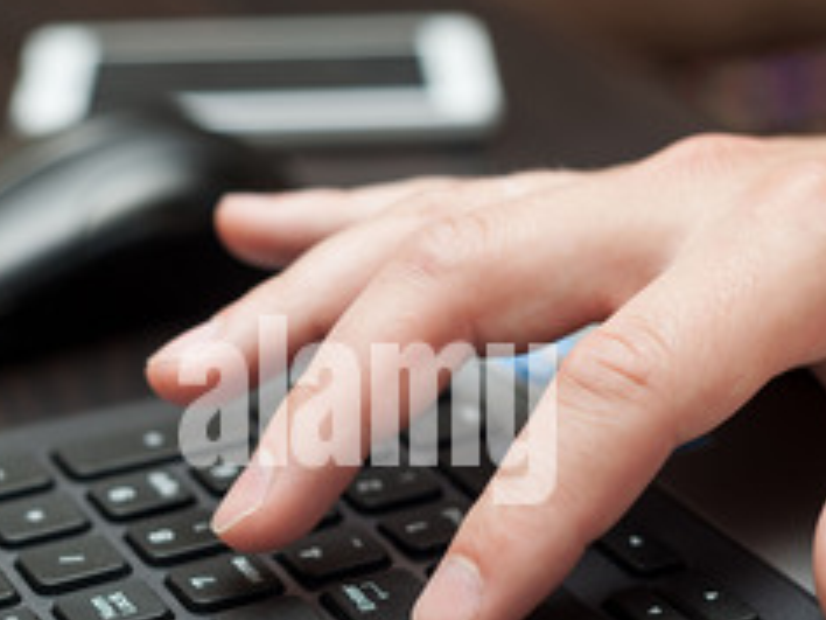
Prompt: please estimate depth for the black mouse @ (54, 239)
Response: 55.9 cm

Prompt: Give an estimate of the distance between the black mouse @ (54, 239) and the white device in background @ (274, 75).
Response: 17.6 cm

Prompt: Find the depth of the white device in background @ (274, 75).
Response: 72.3 cm

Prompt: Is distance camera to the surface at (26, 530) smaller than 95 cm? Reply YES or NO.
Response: YES

